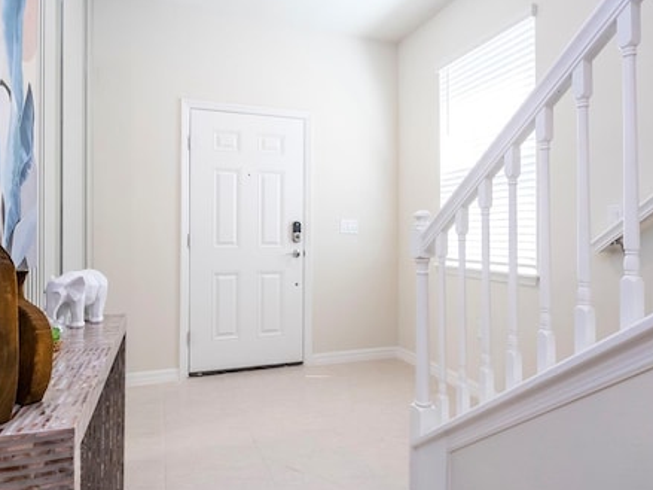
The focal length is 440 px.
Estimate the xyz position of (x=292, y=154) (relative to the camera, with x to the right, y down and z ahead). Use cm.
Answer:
(-28, -72, 344)

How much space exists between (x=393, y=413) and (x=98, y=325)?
1.76 m

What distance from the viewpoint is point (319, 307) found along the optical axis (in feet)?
11.8

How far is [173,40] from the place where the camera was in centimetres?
308

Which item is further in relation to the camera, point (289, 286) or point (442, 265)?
point (289, 286)

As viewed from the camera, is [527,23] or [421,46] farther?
[421,46]

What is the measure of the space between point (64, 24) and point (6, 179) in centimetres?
127

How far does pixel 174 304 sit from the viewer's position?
3.16 m

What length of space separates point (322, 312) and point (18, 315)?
2889mm

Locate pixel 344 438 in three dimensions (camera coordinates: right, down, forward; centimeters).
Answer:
(9, 99, 231)

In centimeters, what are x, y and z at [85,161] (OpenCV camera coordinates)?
(-153, -53, 272)

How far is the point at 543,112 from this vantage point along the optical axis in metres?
1.15

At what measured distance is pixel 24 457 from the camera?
2.21ft

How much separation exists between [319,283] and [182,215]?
1.19 m

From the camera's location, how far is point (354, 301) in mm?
3702

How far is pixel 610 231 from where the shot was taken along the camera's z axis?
2007 mm

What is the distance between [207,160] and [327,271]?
4.22 ft

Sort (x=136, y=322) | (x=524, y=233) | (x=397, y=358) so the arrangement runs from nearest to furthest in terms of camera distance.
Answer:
(x=524, y=233) < (x=136, y=322) < (x=397, y=358)

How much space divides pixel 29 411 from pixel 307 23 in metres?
3.30

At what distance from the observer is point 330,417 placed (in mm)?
2572

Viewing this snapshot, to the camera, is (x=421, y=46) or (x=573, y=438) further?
(x=421, y=46)

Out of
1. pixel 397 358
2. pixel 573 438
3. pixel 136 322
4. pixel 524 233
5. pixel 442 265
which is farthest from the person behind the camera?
pixel 397 358

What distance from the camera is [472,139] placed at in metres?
2.95
